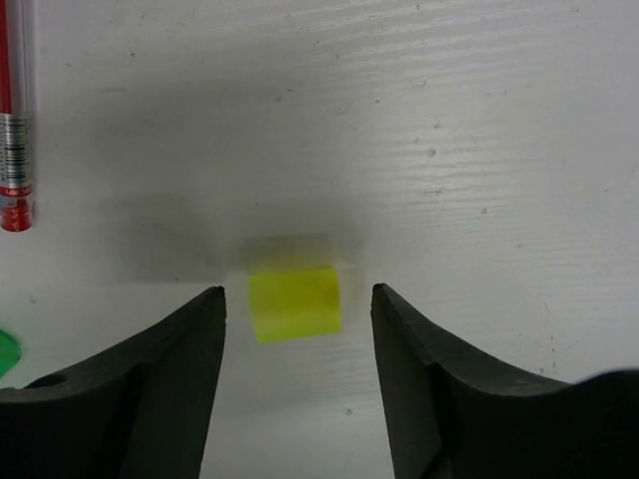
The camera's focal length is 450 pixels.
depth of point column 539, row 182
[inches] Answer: 6.0 in
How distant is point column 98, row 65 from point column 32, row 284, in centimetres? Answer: 8.2 cm
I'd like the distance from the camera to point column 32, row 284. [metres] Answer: 0.154 m
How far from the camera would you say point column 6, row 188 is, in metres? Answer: 0.127 m
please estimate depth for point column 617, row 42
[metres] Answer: 0.131 m
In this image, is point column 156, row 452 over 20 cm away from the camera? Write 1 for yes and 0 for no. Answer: 0
